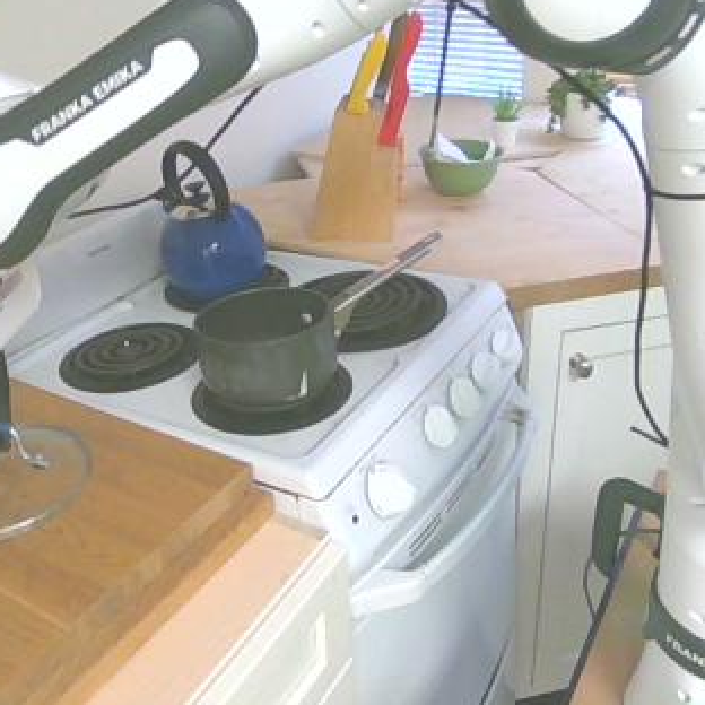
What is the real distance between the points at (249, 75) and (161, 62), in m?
0.057
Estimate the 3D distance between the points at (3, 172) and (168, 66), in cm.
12.5
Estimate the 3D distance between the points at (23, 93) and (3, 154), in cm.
11.8
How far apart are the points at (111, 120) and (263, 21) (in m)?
0.112
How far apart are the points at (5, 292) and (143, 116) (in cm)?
30.2
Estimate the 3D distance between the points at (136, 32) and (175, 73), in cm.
3.3
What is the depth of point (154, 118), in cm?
56.0
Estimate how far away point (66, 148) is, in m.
0.568
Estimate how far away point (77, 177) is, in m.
0.575
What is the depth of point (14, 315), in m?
0.807
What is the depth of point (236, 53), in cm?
54.9
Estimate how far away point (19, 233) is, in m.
0.587
